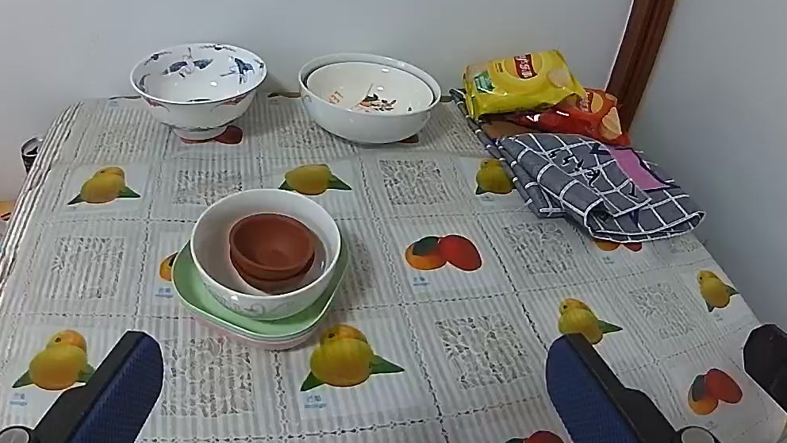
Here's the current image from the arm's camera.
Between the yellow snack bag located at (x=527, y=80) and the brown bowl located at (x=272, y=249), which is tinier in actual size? brown bowl
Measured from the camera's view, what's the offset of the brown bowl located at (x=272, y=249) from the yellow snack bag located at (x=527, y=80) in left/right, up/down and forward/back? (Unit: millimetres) left by 333 / down by 224 / back by 280
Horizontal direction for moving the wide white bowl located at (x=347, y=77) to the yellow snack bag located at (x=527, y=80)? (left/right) right
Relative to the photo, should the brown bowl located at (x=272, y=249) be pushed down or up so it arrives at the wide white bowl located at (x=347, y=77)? up
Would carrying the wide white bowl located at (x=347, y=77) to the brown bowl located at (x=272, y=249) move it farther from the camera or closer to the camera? closer
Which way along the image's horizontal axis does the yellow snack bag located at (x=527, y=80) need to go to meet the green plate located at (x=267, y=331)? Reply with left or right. left
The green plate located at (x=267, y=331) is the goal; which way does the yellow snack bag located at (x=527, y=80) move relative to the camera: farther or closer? closer
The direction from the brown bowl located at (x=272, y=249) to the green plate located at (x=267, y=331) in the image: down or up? down
